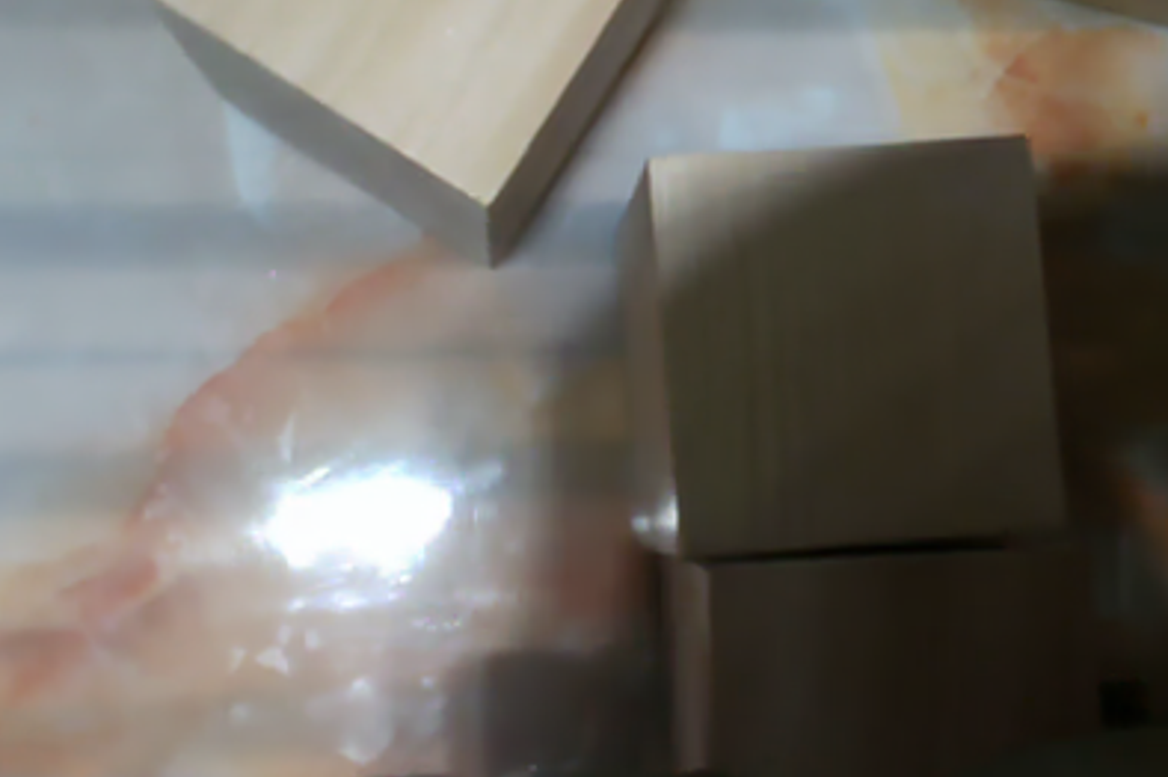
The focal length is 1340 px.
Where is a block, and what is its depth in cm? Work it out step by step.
Pixel: (840, 384)
Edges: (824, 152), (853, 548)
Size in pixels = √((853 - 824)² + (548 - 152)²) = 397 px
Real size ≈ 6.0 cm
Distance from the camera = focal length × real size / size in pixels = 1340 × 6.0 / 397 = 20.3 cm
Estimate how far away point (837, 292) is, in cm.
20.1
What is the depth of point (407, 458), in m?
0.251
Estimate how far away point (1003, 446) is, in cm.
20.2
